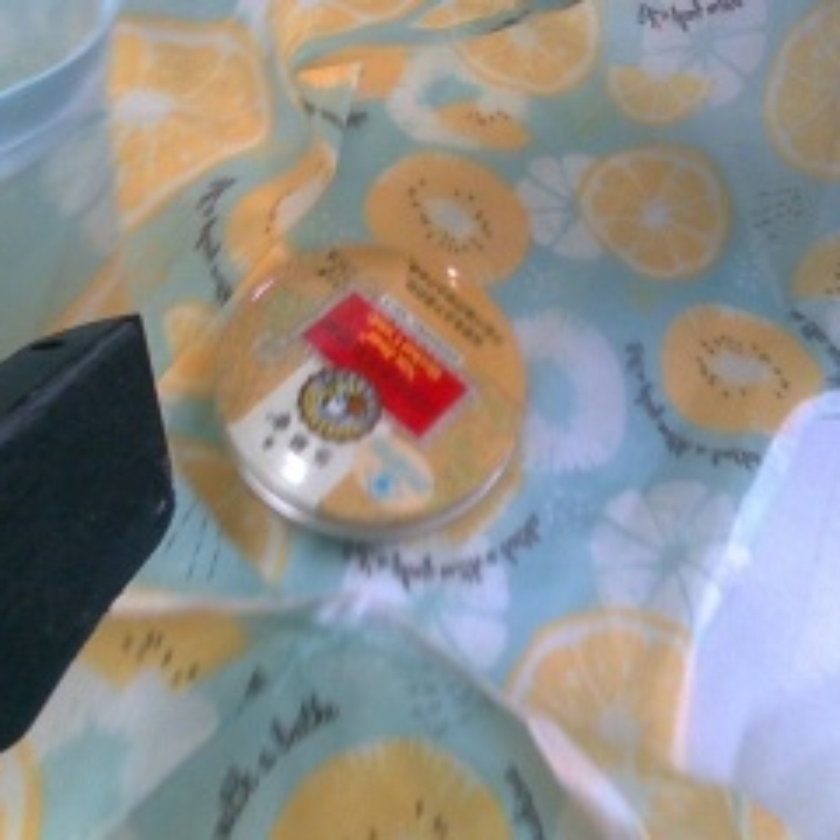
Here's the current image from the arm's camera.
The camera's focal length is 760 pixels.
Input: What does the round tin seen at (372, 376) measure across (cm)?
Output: Around 7 centimeters, I'd say.
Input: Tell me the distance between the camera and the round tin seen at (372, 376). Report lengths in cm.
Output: It's 17 centimeters away.
